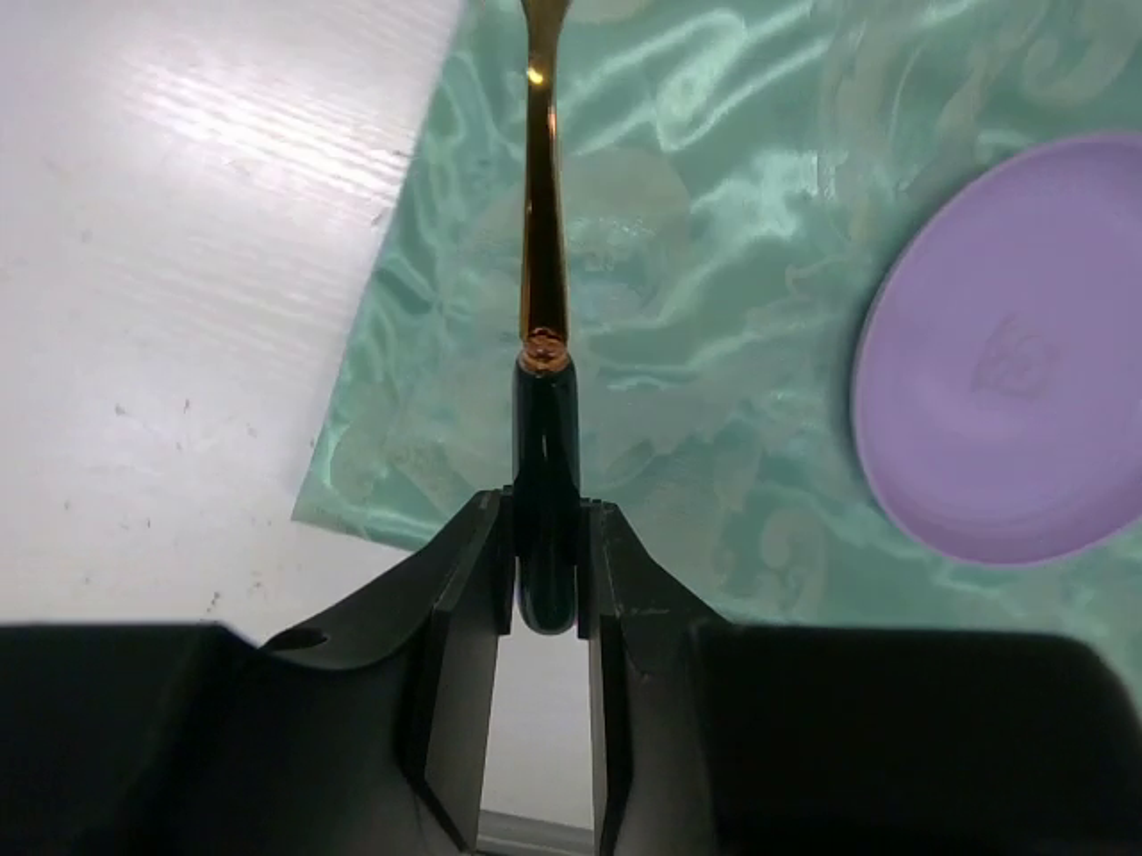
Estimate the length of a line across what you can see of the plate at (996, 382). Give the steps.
Real size ≈ 19.3 cm
Edge pixels: (996, 168), (996, 564)
Size in the image = 564 − 168 = 396 px
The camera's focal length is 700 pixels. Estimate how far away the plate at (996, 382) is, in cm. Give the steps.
Depth = focal length × real size / size in the image = 700 × 19.3 / 396 = 34.1 cm
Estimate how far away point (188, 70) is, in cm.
24.9
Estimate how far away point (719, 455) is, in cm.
32.3
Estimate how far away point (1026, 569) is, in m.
0.369
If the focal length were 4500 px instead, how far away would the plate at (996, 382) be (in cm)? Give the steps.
Depth = focal length × real size / size in the image = 4500 × 19.3 / 396 = 219.3 cm
